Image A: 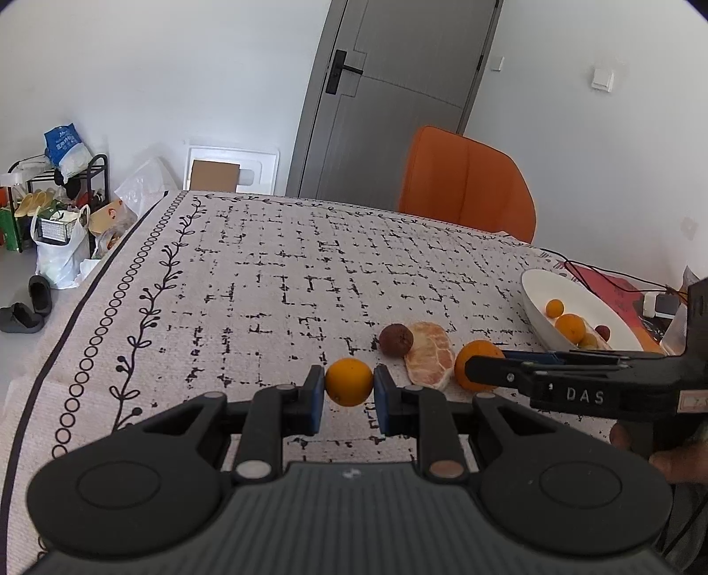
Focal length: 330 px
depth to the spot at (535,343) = 31.4 centimetres
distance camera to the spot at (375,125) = 153.9 centimetres
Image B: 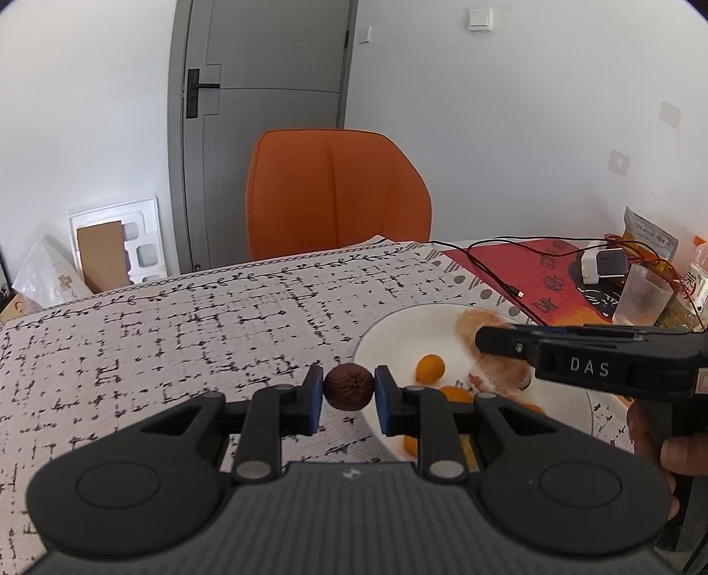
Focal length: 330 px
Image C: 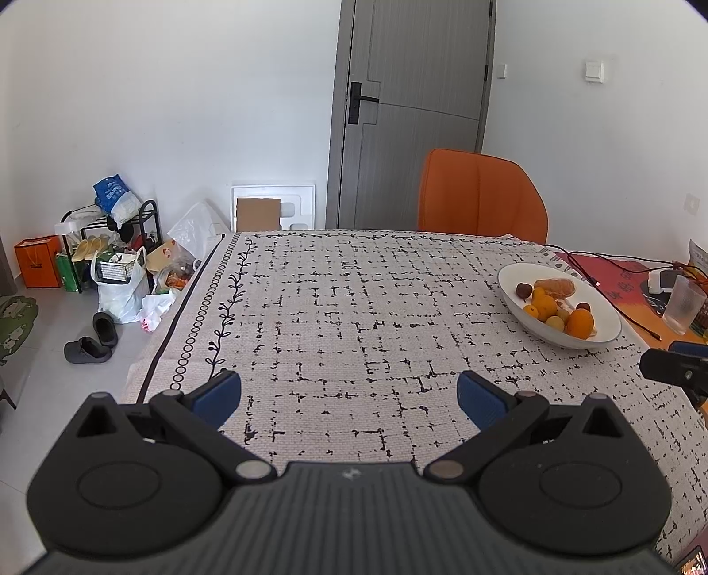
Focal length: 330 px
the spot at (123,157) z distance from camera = 145.2 centimetres
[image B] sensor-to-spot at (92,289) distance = 123.8 centimetres
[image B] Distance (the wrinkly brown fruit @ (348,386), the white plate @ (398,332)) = 16.6 centimetres
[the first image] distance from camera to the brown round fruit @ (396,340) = 23.8 centimetres
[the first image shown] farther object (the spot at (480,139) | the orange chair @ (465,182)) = The spot at (480,139)
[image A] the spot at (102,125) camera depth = 116.2 centimetres
